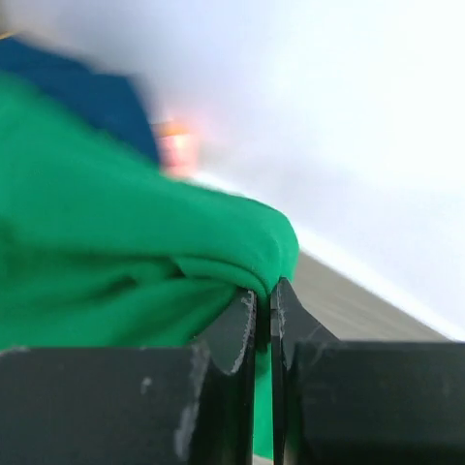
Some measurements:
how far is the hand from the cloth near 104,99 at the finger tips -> Approximately 374 mm
